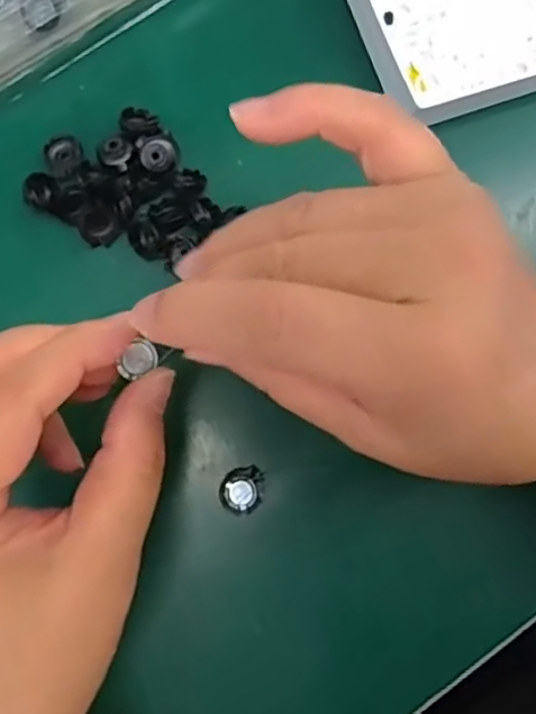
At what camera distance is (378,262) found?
0.151 m

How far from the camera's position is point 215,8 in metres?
0.289

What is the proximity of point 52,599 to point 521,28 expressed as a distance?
28.8cm

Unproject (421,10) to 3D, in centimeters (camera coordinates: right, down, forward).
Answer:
(6.7, -15.4, 28.4)

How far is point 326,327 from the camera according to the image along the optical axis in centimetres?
13.9

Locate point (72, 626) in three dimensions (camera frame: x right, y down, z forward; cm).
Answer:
(-5.0, 6.6, 17.6)

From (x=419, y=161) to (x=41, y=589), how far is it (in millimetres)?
140

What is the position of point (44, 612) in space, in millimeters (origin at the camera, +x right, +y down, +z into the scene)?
(-55, 60, 169)

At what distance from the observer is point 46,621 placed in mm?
170

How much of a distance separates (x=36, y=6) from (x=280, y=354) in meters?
0.217

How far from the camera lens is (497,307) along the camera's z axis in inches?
5.89

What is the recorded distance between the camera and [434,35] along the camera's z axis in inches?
11.13

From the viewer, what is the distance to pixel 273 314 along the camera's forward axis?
139mm

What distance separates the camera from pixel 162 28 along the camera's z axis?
0.289m

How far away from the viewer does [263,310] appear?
0.139 meters
